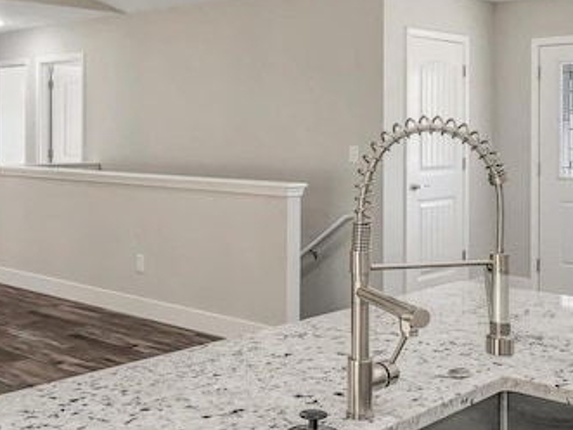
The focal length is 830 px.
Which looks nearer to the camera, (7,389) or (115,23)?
(7,389)

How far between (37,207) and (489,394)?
18.2 feet

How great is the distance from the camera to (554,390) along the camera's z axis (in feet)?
4.63

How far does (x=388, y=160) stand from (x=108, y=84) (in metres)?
3.15

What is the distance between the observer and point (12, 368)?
4513mm

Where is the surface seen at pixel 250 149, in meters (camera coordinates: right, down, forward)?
(-0.28, -0.50, 6.31)

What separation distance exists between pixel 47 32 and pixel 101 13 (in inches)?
45.6

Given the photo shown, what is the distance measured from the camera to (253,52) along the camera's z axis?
6242 mm

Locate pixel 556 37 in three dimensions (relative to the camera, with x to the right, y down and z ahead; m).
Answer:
(2.07, -1.36, 6.31)

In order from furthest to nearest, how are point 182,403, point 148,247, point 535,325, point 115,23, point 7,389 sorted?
point 115,23
point 148,247
point 7,389
point 535,325
point 182,403

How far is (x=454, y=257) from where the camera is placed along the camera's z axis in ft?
21.3

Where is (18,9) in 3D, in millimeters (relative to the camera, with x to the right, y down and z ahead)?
(-2337, -1785, 7118)

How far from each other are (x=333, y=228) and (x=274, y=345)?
399 centimetres

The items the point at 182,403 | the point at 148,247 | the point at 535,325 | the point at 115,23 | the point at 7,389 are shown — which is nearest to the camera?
the point at 182,403

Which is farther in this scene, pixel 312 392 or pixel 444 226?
pixel 444 226

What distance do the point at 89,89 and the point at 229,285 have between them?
137 inches

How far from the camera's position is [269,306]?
4899 millimetres

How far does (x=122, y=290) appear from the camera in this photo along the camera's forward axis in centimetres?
586

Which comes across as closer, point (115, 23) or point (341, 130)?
point (341, 130)

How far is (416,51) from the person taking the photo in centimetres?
578

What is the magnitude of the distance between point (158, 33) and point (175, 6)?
330 millimetres

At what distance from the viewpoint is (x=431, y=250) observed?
611 centimetres

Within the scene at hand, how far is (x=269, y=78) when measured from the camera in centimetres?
614
